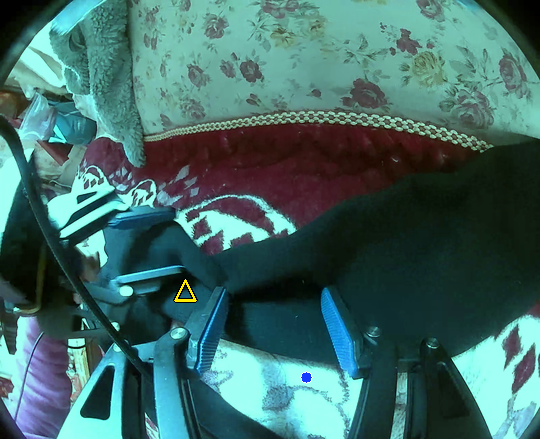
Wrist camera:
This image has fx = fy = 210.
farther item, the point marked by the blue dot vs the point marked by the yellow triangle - the point marked by the yellow triangle
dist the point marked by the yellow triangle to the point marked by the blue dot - 10.7 cm
